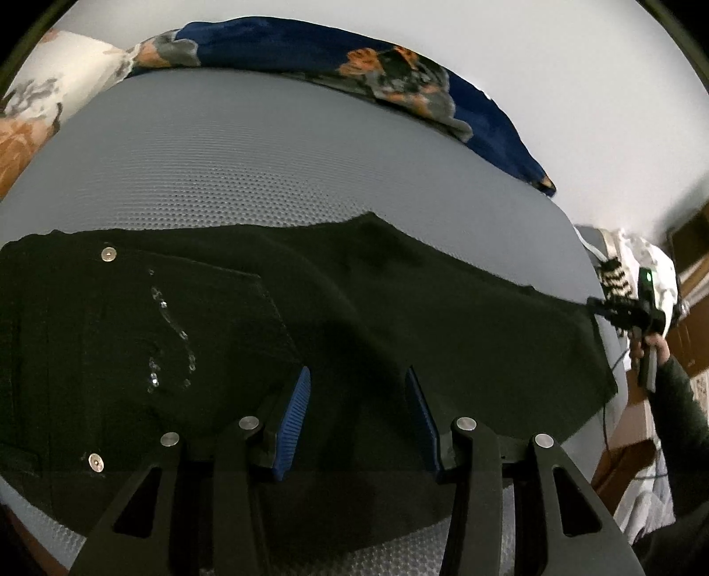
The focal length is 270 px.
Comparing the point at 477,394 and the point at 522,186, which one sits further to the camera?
the point at 522,186

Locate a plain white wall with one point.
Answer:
(576, 89)

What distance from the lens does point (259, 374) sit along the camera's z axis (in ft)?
0.450

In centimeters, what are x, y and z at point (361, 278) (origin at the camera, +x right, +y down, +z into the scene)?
(0.5, -1.5, 19.5)

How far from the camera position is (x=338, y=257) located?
19.6 cm

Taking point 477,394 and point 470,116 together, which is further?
point 470,116

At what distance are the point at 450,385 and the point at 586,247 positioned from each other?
1.024 m

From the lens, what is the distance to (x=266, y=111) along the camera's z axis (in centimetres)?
27.3

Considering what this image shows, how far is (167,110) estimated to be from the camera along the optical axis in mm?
217

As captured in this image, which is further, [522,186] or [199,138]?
[522,186]

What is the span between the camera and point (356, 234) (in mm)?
210

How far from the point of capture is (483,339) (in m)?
0.216

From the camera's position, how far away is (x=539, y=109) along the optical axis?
43.3 centimetres

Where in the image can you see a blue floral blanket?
(310, 49)

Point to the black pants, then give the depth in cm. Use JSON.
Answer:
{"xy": [310, 310], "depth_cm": 16.5}

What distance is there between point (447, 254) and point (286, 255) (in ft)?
0.548

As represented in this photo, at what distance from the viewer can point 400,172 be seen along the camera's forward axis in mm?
305

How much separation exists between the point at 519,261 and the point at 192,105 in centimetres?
48.8

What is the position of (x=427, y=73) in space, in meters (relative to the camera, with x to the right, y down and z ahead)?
(0.132, -0.408, 0.353)

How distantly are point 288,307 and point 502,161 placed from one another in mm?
579
